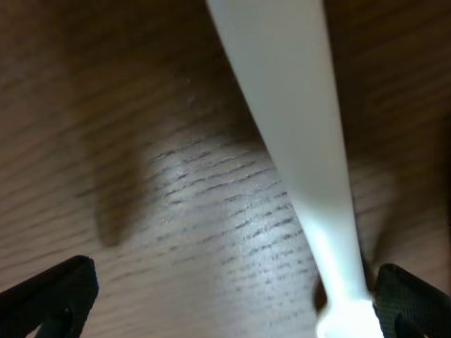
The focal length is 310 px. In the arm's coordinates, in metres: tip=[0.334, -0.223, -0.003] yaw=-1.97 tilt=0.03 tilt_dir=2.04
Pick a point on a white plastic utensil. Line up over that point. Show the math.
White plastic utensil: pixel (272, 30)
Spot straight below the gripper: (232, 262)
Error right in the image ~ 0.008 m
Error up in the image ~ 0.071 m
Image right, in the arm's axes = (cos(yaw), sin(yaw)) = (cos(-1.97), sin(-1.97)) = (-0.389, -0.921)
Image up, in the arm's axes = (-sin(yaw), cos(yaw)) = (0.921, -0.389)
Move = error right * image right + error up * image up = 0.008 * (-0.389, -0.921) + 0.071 * (0.921, -0.389) = (0.062, -0.035) m
Goal = tip + move = (0.334, -0.223) + (0.062, -0.035) = (0.396, -0.258) m
Distance to move = sqrt(0.062**2 + (-0.035)**2) = 0.071 m
Lined up before the move (within 0.02 m)? 0.071 >= 0.02, so no
